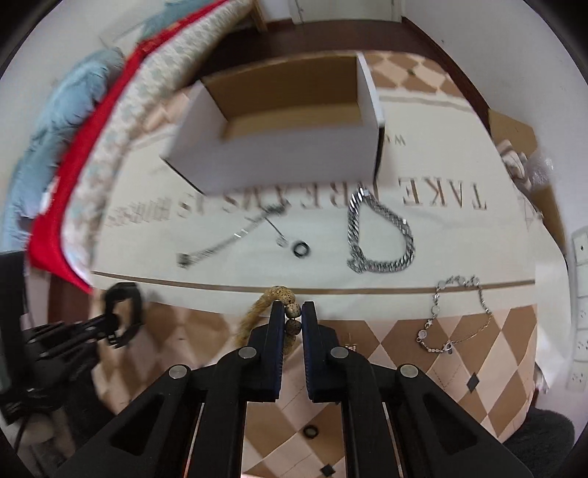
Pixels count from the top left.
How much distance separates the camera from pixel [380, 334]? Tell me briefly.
Close to 15.6 cm.
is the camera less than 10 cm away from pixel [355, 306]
No
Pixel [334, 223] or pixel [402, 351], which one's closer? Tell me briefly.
Pixel [402, 351].
